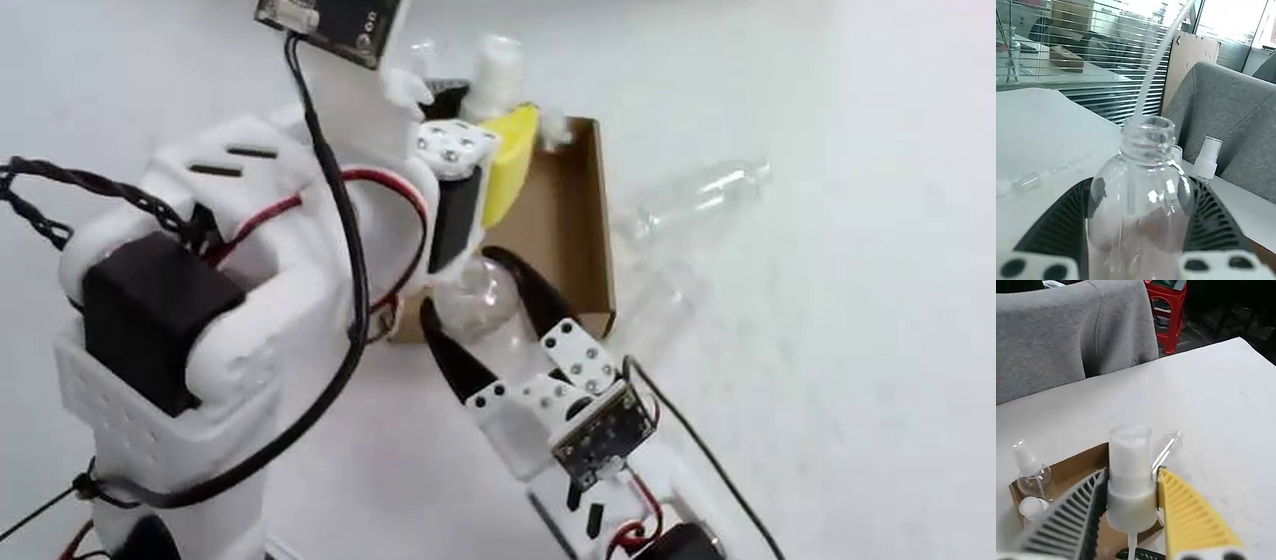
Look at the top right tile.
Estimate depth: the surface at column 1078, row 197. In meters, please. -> It's roughly 0.110 meters from the lens.
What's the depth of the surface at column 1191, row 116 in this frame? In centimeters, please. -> It's roughly 54.5 centimeters from the lens.
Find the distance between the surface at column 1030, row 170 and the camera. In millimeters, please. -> It's roughly 405 millimeters from the lens.
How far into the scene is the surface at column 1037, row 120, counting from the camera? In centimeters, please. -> It's roughly 56.7 centimeters from the lens.
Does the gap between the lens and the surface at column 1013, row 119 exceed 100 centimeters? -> No.
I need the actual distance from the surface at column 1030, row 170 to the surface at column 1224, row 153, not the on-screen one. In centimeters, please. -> 35.2 centimeters
